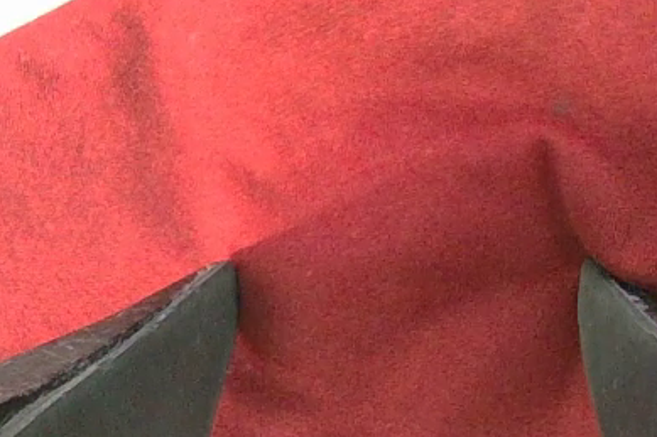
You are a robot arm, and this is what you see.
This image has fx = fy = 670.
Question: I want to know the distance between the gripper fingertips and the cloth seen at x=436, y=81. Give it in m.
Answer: 0.044

